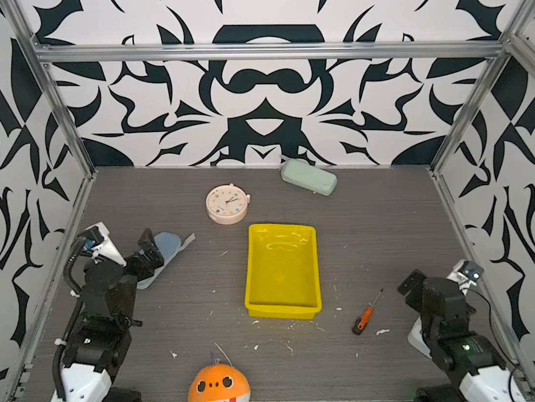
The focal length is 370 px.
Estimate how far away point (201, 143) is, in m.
1.21
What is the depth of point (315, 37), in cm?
94.0
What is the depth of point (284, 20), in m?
0.93
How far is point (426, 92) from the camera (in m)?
1.07
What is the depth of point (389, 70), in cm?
102.2
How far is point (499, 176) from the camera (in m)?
0.99
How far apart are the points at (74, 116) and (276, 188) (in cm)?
66.1
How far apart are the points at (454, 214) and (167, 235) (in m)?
0.90
